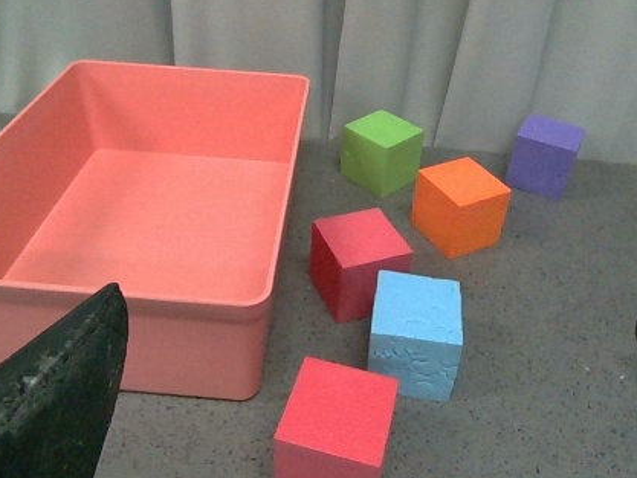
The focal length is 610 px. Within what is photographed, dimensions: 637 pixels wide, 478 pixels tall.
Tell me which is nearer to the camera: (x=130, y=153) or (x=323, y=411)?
(x=323, y=411)

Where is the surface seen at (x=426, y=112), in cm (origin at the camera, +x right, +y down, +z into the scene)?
(12.6, -14.7, 69.9)

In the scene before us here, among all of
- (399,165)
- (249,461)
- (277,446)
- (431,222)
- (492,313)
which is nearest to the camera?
(277,446)

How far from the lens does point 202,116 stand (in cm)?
63.7

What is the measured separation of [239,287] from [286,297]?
39 millimetres

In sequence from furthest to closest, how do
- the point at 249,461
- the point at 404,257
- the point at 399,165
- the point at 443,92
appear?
the point at 443,92
the point at 399,165
the point at 404,257
the point at 249,461

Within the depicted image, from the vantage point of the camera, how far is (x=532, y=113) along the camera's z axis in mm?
691

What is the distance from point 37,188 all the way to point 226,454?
12.08 inches

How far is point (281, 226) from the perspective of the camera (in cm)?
40.1

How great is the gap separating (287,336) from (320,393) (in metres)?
0.114

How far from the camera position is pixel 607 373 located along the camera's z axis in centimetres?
45.9

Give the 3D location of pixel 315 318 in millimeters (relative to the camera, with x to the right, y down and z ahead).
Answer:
(-2, 62, 487)

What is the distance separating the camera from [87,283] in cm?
49.9

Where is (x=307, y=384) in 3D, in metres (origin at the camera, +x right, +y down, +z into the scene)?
(-0.006, 0.085, 0.365)

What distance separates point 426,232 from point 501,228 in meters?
0.081

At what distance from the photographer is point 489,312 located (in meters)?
0.505

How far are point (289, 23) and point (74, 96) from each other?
0.235 metres

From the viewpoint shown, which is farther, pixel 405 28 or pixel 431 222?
pixel 405 28

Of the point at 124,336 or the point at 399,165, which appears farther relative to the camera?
the point at 399,165

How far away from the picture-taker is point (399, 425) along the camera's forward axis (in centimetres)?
41.4

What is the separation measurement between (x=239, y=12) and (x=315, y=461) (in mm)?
475

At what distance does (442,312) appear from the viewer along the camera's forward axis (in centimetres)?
41.5

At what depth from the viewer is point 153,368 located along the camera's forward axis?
39.8cm
